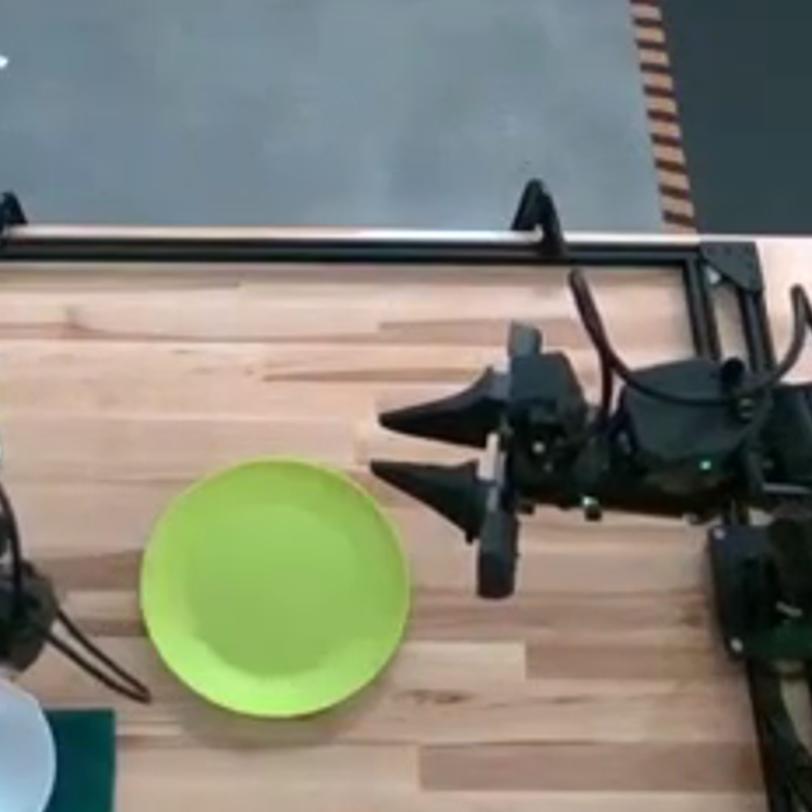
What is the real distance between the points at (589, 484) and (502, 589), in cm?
8.4
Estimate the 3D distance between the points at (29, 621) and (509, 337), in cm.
36.9
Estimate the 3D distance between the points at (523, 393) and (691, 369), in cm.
9.1
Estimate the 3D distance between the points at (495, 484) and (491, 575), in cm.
6.4
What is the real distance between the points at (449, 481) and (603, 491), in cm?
9.2
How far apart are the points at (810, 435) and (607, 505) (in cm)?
12.2
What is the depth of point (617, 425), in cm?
68.2
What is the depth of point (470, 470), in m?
0.676
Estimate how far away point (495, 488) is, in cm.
68.7
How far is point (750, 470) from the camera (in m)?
0.632
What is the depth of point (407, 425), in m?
0.740
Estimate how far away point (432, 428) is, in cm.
74.1
